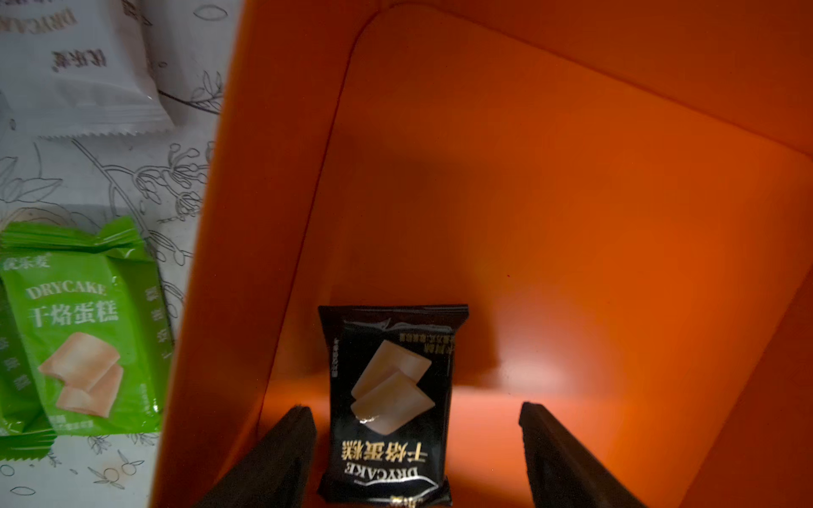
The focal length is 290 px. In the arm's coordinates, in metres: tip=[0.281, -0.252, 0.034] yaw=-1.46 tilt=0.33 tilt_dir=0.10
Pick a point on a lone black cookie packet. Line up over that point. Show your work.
Lone black cookie packet: at (391, 386)
Spot straight below the gripper: (411, 407)
Error right in the picture: about -0.007 m
Error up in the picture: about 0.008 m
Picture right, in the arm's axes = (cos(yaw), sin(yaw)) = (cos(-1.46), sin(-1.46)) = (0.111, -0.994)
Picture up, in the arm's axes = (-sin(yaw), cos(yaw)) = (0.994, 0.111)
Move = error right * picture right + error up * picture up = -0.007 * (0.111, -0.994) + 0.008 * (0.994, 0.111) = (0.007, 0.008) m
New position = tip + move = (0.281, -0.252) + (0.007, 0.008) = (0.288, -0.244) m
Distance to move = sqrt(0.007^2 + 0.008^2) = 0.011 m
Lined up before moving (within 0.02 m)? 0.011 < 0.02, so yes
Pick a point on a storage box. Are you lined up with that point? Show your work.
Storage box: at (572, 198)
Spot straight below the gripper: (411, 407)
Error right in the picture: about 0.059 m
Error up in the picture: about 0.068 m
Picture right, in the arm's axes = (cos(yaw), sin(yaw)) = (cos(-1.46), sin(-1.46)) = (0.111, -0.994)
Picture up, in the arm's axes = (-sin(yaw), cos(yaw)) = (0.994, 0.111)
Move = error right * picture right + error up * picture up = 0.059 * (0.111, -0.994) + 0.068 * (0.994, 0.111) = (0.074, -0.051) m
New position = tip + move = (0.281, -0.252) + (0.074, -0.051) = (0.355, -0.303) m
Distance to move = sqrt(0.074^2 + (-0.051)^2) = 0.090 m
Lined up (within 0.02 m)? 0.090 >= 0.02, so no
